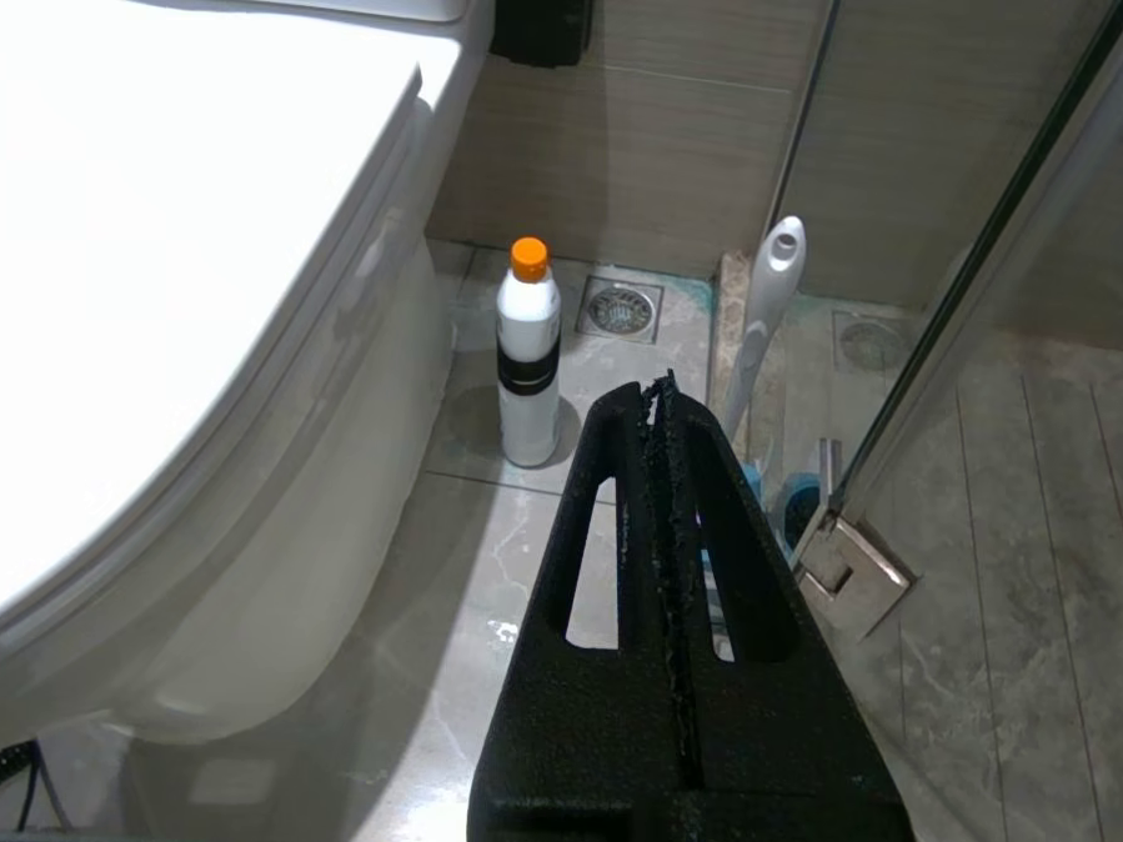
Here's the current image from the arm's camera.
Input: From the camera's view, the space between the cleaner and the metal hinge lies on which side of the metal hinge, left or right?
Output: Left.
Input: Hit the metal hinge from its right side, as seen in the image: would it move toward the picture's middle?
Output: Yes.
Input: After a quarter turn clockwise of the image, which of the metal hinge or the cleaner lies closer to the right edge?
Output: The cleaner.
